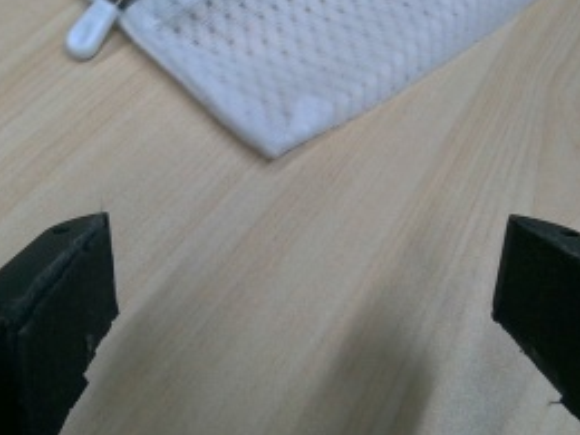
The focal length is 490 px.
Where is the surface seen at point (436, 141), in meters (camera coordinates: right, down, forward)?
(0.044, -0.023, 0.149)

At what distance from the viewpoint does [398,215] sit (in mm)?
135

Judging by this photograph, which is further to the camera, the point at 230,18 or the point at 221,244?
the point at 230,18

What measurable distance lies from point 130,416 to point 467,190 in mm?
107

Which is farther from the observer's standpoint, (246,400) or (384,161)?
(384,161)

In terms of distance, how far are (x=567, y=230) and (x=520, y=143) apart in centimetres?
7.5

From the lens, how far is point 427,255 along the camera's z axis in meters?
0.131

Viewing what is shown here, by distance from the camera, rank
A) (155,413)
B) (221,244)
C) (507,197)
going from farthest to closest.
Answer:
(507,197), (221,244), (155,413)

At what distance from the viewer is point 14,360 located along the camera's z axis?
59mm

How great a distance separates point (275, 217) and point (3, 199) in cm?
7.0

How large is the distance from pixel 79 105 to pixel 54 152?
0.017 m

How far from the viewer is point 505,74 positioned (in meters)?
0.167

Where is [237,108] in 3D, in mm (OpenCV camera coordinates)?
(-16, -33, 143)

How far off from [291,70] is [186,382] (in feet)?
0.322

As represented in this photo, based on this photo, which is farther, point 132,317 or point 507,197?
point 507,197

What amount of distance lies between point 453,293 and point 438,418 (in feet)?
0.102

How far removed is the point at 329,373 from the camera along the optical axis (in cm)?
11.3

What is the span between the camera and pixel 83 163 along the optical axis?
128 mm

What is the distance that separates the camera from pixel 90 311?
7.9cm

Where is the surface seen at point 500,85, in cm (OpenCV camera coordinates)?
(7.0, -4.4, 16.4)

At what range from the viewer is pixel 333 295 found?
0.121 meters

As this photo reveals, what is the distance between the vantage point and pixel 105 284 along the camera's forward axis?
0.086m

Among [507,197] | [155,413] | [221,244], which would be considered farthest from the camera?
[507,197]
